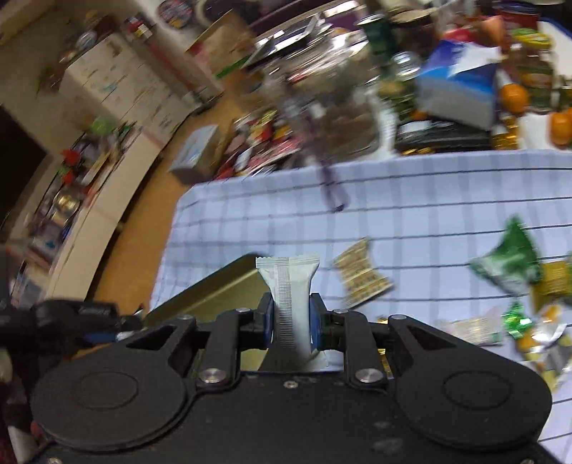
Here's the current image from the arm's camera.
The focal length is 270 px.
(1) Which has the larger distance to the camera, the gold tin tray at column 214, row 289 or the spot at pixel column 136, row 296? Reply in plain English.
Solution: Looking at the gold tin tray at column 214, row 289 and the spot at pixel column 136, row 296, the one further back is the spot at pixel column 136, row 296.
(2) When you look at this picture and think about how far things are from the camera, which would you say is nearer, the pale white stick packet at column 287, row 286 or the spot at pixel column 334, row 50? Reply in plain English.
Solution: Between the spot at pixel column 334, row 50 and the pale white stick packet at column 287, row 286, the nearer to the camera turns out to be the pale white stick packet at column 287, row 286.
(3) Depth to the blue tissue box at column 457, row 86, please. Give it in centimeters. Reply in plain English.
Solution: The blue tissue box at column 457, row 86 lies at roughly 23.1 centimeters from the camera.
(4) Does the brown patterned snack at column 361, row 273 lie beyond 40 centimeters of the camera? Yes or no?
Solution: No.
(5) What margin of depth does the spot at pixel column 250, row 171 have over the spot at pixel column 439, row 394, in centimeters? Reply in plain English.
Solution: Along the optical axis, the spot at pixel column 250, row 171 lies beyond the spot at pixel column 439, row 394 by 37.4 centimeters.
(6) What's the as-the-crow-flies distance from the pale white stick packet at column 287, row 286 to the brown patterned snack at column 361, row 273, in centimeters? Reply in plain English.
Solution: In the real scene, the pale white stick packet at column 287, row 286 and the brown patterned snack at column 361, row 273 are separated by 14.6 centimeters, point to point.
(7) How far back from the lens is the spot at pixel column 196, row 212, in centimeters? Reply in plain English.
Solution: The camera sees the spot at pixel column 196, row 212 at a depth of 42.2 centimeters.
